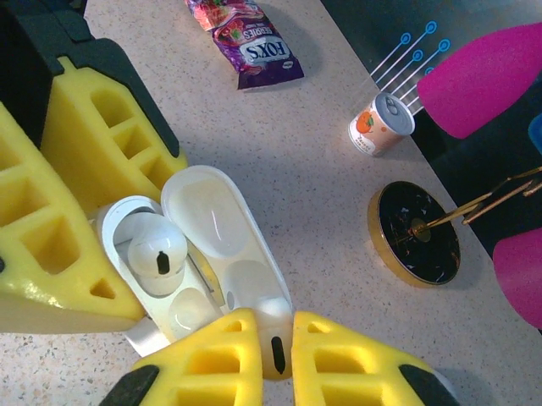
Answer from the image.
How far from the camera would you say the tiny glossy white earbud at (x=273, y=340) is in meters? around 0.085 metres
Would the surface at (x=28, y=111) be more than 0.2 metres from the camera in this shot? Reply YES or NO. NO
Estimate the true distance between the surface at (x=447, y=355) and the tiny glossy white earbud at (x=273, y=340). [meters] around 0.425 metres
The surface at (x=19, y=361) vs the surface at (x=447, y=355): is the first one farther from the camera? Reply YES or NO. NO
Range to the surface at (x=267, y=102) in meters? around 0.462 metres
